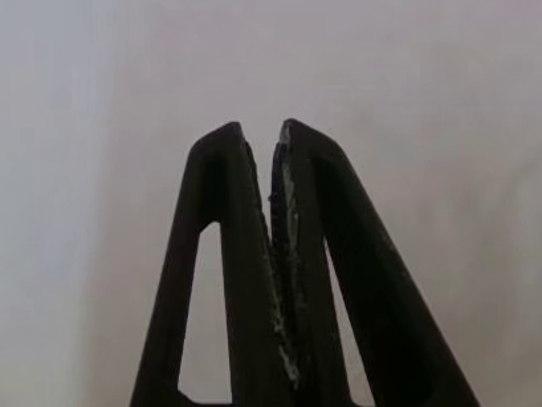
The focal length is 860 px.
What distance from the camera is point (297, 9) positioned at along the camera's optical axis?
21.4 cm

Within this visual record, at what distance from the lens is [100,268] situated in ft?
0.640

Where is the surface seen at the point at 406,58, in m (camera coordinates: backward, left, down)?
(-0.207, -0.032, -0.035)

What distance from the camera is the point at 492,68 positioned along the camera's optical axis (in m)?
0.205

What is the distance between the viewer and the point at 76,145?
20.5 centimetres

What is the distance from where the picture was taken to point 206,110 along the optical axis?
0.676 feet

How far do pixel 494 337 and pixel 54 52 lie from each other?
12.8 cm

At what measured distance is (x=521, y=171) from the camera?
0.200 meters

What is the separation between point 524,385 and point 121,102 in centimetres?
11.6

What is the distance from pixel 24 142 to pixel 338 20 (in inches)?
3.26

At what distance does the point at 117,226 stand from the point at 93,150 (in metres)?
0.020

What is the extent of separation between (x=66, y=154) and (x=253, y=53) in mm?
52

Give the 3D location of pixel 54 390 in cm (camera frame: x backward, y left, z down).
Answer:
(-18.8, 4.8, 4.2)

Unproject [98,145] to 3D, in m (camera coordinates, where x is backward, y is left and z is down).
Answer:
(-0.205, 0.042, -0.014)

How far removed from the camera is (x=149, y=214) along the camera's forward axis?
19.9 centimetres

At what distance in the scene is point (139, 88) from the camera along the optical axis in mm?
209

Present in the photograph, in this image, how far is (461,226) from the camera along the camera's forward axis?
19.9 centimetres
